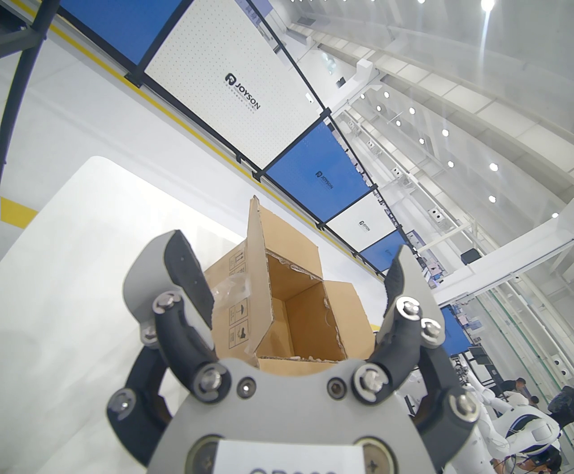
> Which is nearer to the camera, would you say: the spot at pixel <464, 261> or the spot at pixel <75, 150>?
I'd say the spot at pixel <75, 150>.
> What distance separates the spot at pixel <353, 235> from the spot at pixel <492, 337>?
Approximately 577 centimeters.
> How far is the spot at pixel <443, 57> from the spot at pixel <446, 174>?
Just about 303 centimeters.
> What is the depth value of the spot at pixel <492, 337>?
Approximately 571 centimeters.
> Of the two, the spot at pixel <497, 198> and the spot at pixel <446, 174>, which is closest to the camera?
the spot at pixel <497, 198>
